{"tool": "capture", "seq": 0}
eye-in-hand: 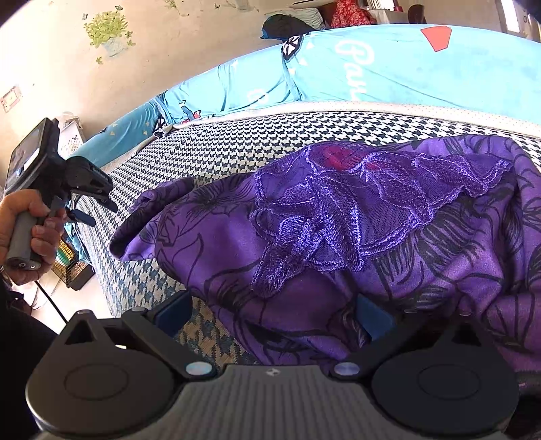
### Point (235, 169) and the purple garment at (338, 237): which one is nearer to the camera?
purple garment at (338, 237)

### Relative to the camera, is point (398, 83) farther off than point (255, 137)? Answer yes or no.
no

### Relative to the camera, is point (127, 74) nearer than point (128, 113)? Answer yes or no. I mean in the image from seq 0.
no

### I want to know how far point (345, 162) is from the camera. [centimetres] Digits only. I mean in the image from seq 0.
16.8

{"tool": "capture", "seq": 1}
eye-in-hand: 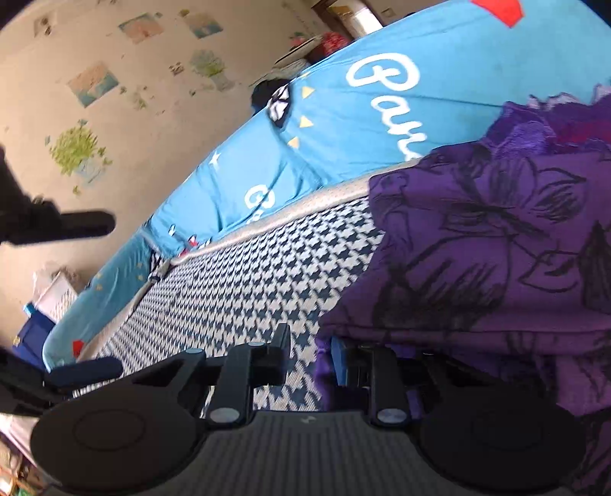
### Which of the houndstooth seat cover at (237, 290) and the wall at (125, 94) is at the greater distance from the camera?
wall

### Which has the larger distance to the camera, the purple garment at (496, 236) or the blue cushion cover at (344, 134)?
blue cushion cover

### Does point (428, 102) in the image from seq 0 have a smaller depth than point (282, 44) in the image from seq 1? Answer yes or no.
yes

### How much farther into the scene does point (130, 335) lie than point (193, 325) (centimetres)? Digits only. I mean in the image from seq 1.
18.8

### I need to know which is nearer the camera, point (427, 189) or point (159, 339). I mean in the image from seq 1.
point (427, 189)

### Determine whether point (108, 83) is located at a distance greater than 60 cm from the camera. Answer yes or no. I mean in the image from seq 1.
yes

